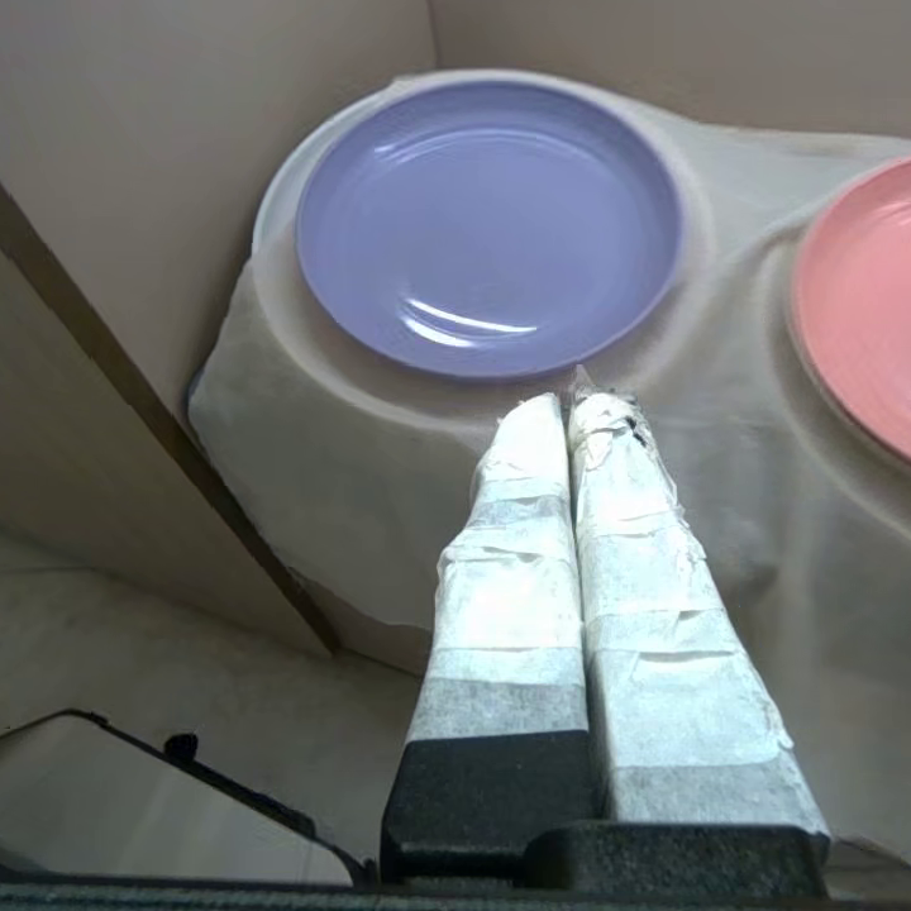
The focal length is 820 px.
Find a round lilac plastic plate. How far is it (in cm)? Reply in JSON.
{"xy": [490, 224], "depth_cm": 44.0}
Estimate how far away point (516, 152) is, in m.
0.463
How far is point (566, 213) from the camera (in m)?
0.442
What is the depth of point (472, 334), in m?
0.407
